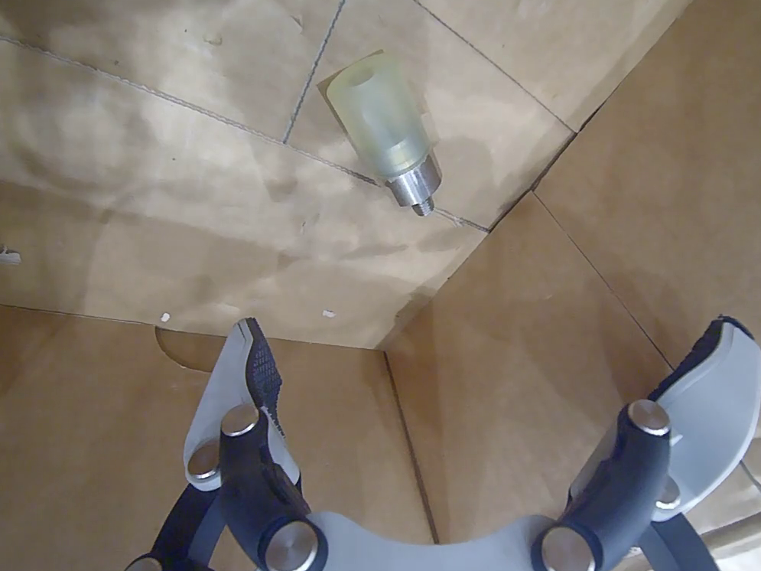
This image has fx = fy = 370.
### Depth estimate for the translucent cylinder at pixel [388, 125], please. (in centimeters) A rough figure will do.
About 12 centimeters.

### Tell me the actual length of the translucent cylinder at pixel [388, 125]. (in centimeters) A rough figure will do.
About 6 centimeters.

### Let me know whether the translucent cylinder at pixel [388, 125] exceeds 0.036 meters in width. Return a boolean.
False

